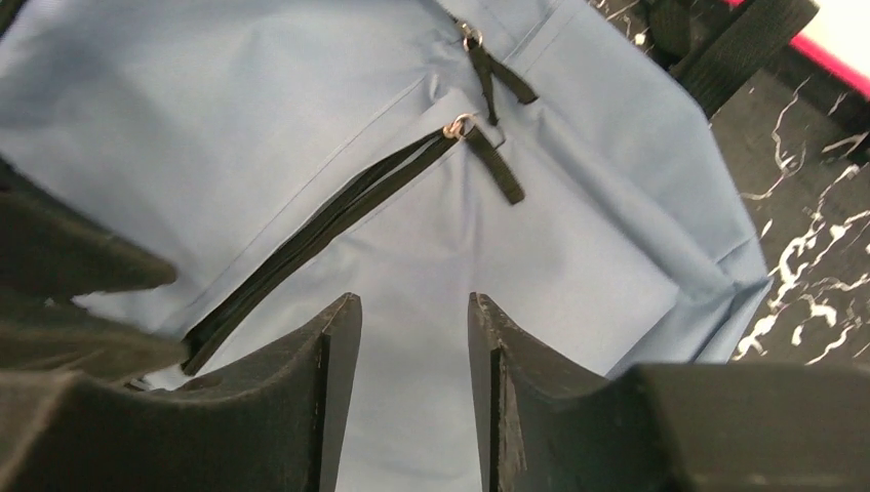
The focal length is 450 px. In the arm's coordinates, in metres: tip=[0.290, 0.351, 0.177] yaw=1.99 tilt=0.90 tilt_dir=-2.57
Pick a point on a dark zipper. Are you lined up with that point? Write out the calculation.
Dark zipper: at (382, 179)
Going straight down, the gripper lands at: (443, 289)
Error right in the image ≈ -0.035 m
Error up in the image ≈ 0.056 m
Image right, in the arm's axes = (cos(yaw), sin(yaw)) = (cos(1.99), sin(1.99)) = (-0.407, 0.913)
Image up, in the arm's axes = (-sin(yaw), cos(yaw)) = (-0.913, -0.407)
Move = error right × image right + error up × image up = -0.035 × (-0.407, 0.913) + 0.056 × (-0.913, -0.407) = (-0.037, -0.055) m
Target = tip + move = (0.290, 0.351) + (-0.037, -0.055) = (0.253, 0.296) m
Length of the move = √((-0.037)² + (-0.055)²) = 0.066 m
Lined up (within 0.02 m)? 0.066 ≥ 0.02, so no
